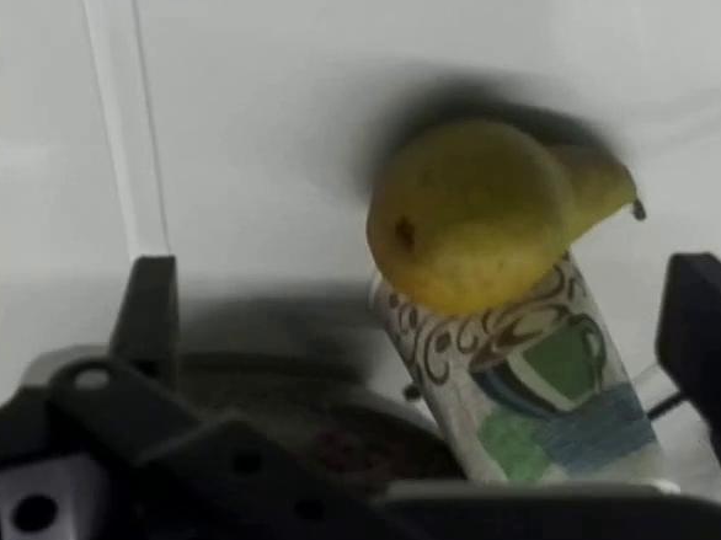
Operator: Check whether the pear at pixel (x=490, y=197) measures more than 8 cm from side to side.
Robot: no
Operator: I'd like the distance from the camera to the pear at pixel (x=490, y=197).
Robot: 28.4 cm
